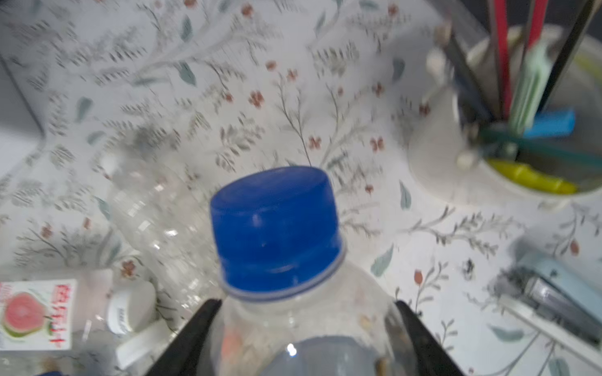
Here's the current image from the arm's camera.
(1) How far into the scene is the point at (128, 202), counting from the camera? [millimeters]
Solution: The point at (128, 202) is at a depth of 298 mm.
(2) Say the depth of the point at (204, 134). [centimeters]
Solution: The range from the camera to the point at (204, 134) is 29.5 cm.
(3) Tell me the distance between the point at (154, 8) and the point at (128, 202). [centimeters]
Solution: The real-world distance between the point at (154, 8) and the point at (128, 202) is approximately 22.1 cm.
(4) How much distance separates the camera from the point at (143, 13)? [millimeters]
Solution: The z-distance from the camera to the point at (143, 13) is 323 mm.
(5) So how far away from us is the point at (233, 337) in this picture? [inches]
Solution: From the viewpoint of this photo, the point at (233, 337) is 2.8 in away.
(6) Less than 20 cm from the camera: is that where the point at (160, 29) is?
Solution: No
